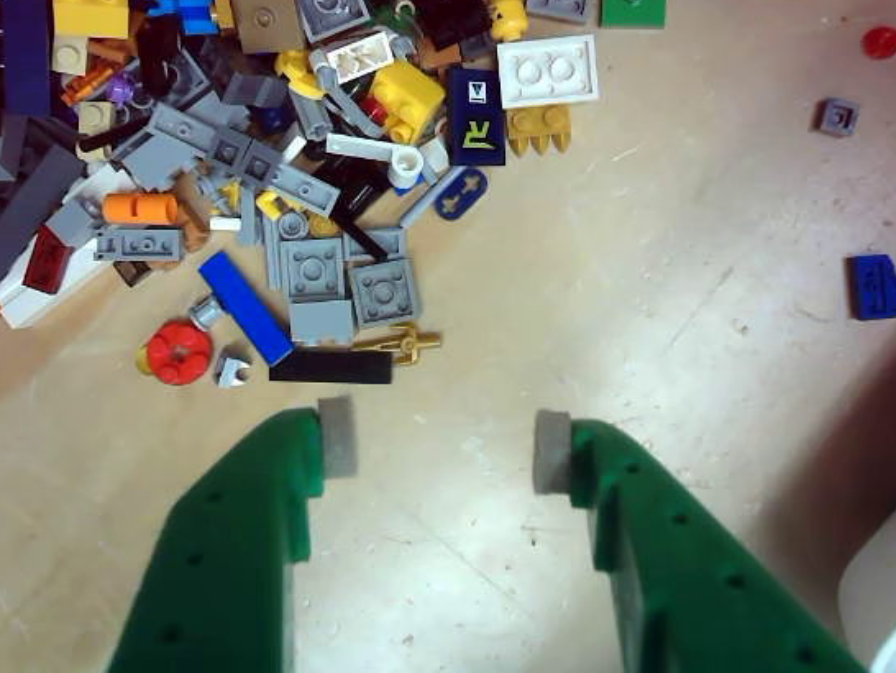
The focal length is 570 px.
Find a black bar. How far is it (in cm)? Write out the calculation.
Position in the image: (329, 365)
Endpoints: (276, 365), (391, 368)
Apparent size = sqrt((391 - 276)**2 + (368 - 365)**2) = 115 px
Real size ~ 2.9 cm
Distance = focal length * real size / apparent size = 570 * 2.9 / 115 = 14.4 cm
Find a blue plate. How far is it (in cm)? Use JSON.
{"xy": [248, 307], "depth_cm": 14.1}
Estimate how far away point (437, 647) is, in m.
0.149
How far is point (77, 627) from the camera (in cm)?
14.6
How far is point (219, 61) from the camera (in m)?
0.129
